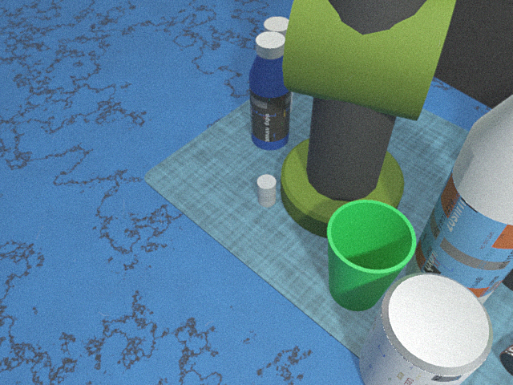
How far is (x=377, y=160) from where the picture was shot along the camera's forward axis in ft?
1.429

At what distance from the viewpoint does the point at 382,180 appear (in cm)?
48.7

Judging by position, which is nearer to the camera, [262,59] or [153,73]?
[262,59]

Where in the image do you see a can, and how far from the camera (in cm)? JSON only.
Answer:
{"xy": [426, 334], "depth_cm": 30.7}

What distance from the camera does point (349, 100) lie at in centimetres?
36.4

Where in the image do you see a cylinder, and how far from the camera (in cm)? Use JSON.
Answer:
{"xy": [266, 190], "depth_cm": 48.9}

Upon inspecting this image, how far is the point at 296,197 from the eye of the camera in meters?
0.476

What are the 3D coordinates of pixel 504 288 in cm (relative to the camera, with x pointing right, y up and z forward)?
(24.0, -9.3, 44.5)

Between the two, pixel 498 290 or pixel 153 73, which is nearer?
pixel 498 290

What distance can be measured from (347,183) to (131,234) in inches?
9.27

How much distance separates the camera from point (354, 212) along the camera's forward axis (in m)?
0.403

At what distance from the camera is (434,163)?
0.548 meters

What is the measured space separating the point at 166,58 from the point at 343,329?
47.7cm

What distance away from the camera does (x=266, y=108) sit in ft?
1.687

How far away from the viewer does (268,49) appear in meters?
0.464

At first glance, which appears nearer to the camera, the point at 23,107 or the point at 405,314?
the point at 405,314

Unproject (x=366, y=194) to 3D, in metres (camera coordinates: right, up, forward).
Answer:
(0.113, -0.002, 0.471)

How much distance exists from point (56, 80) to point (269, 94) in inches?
13.82

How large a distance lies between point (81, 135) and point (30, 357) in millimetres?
284
